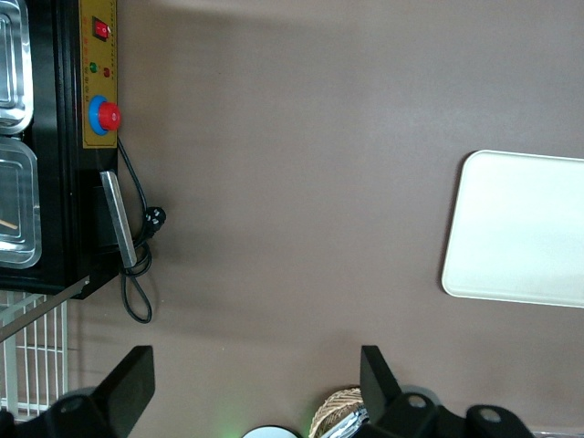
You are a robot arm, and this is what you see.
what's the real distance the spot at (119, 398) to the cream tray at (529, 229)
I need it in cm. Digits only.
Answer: 66.4
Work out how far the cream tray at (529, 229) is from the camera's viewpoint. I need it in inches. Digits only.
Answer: 23.4
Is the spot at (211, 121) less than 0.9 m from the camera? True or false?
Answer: true
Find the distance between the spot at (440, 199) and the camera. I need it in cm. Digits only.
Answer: 58.7
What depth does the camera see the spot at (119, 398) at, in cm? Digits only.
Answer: 10.8
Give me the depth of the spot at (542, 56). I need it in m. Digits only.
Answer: 0.538
